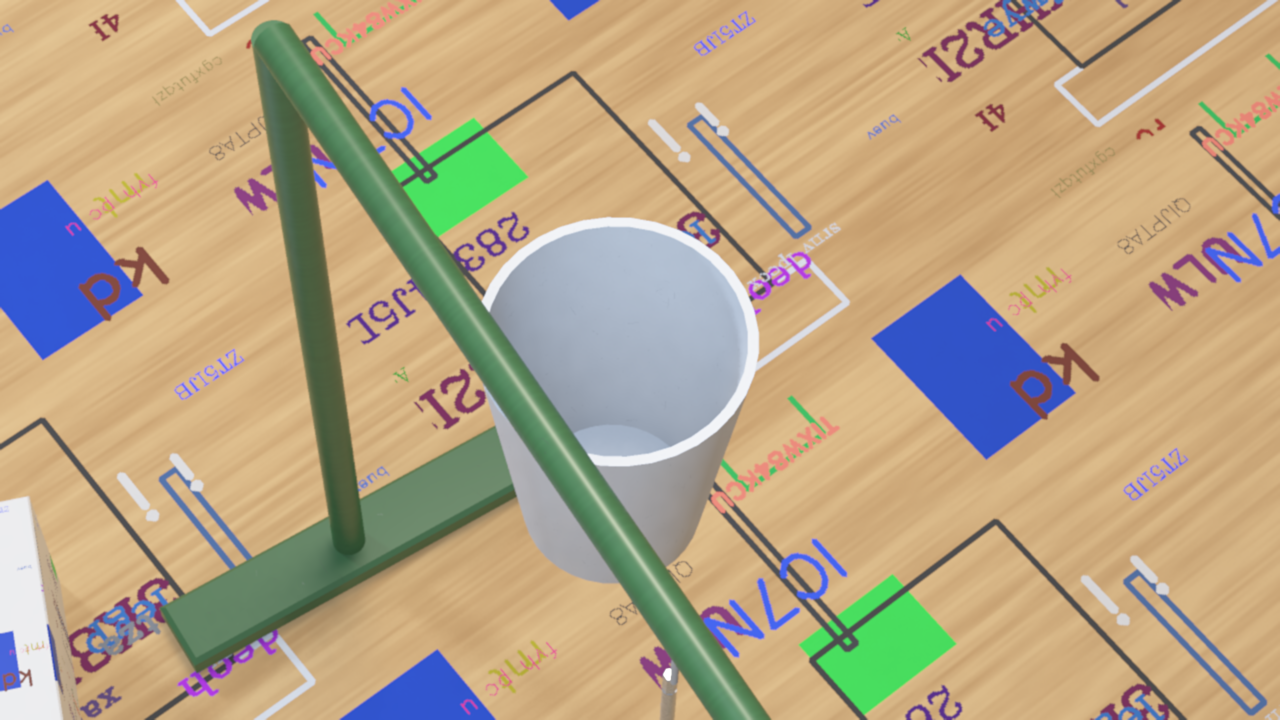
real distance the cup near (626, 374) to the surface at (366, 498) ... 1.0 feet.
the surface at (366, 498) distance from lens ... 4.1 feet.
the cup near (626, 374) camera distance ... 3.2 feet.
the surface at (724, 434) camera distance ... 2.9 feet.
